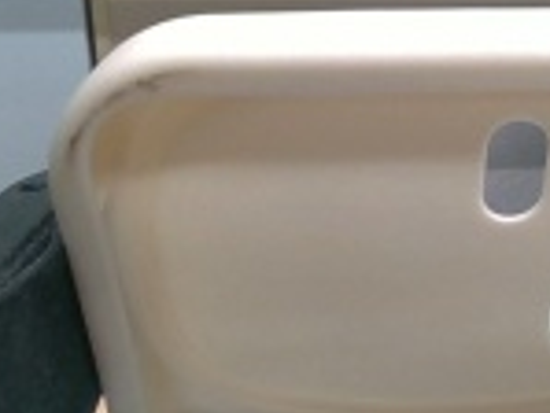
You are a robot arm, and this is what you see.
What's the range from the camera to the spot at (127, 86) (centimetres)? ~6.8 cm.
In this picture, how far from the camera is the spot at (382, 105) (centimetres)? ~7.2 cm.
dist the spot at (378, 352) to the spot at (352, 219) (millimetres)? ~16 mm.
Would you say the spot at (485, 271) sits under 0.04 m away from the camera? No.
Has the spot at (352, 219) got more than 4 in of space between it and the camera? No.
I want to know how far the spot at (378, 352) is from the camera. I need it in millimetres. ~83 mm.
